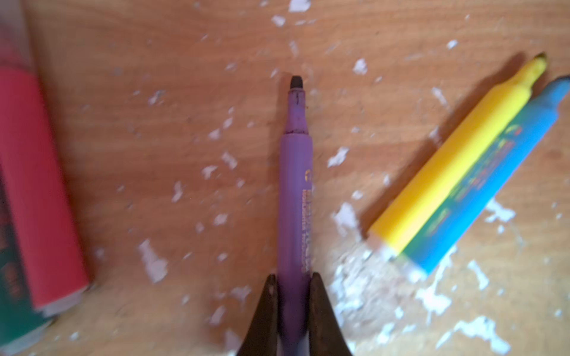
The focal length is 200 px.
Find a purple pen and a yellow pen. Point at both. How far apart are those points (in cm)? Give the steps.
Purple pen: at (295, 160), depth ≈ 8.7 cm
Yellow pen: at (404, 217), depth ≈ 9.1 cm
Gap in the image plane ≈ 5.5 cm
Depth gap = 9.1 - 8.7 = 0.4 cm
Distance = √(gap in the image plane² + depth gap²) = √(5.5² + 0.4²) = 5.5 cm
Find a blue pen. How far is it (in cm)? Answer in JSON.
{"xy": [484, 181], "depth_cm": 9.2}
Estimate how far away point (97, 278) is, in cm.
9.5
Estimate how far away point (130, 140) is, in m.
0.096
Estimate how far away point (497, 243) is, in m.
0.105
